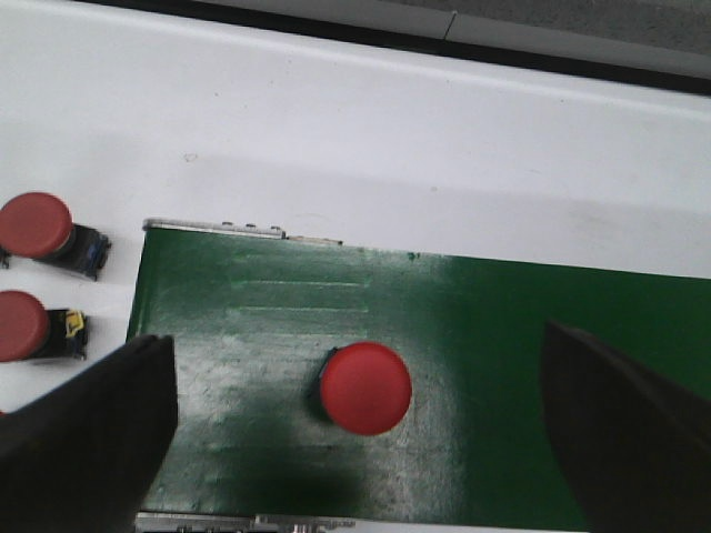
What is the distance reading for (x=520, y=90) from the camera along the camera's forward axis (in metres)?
0.443

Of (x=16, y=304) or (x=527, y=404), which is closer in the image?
(x=16, y=304)

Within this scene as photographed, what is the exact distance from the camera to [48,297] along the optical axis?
1.150ft

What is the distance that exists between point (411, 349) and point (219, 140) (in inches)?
8.19

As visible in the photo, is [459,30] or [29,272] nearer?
[29,272]

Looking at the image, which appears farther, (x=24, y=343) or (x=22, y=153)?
(x=22, y=153)

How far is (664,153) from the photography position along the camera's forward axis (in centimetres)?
44.2

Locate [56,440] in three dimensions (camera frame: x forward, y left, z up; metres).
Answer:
(0.066, 0.036, -0.024)

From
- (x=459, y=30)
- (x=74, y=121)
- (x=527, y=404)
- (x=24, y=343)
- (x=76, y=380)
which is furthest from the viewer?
(x=459, y=30)

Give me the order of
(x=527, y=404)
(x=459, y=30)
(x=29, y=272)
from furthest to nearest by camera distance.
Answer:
(x=459, y=30), (x=29, y=272), (x=527, y=404)

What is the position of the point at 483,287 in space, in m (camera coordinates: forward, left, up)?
(0.321, -0.075, -0.027)

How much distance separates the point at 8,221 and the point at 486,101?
0.337 meters

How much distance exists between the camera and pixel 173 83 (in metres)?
0.405

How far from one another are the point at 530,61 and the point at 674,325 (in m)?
0.235

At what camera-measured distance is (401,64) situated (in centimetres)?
43.5

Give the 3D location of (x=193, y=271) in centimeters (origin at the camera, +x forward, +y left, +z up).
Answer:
(30.2, 9.0, -1.6)

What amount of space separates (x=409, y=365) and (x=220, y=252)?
12.3 cm

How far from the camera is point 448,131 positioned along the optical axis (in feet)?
1.390

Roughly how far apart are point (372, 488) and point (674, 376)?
0.615 ft

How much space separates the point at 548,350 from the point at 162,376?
71mm

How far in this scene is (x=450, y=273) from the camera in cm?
32.0

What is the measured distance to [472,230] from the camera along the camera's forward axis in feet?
1.320

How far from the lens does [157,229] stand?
0.304 m
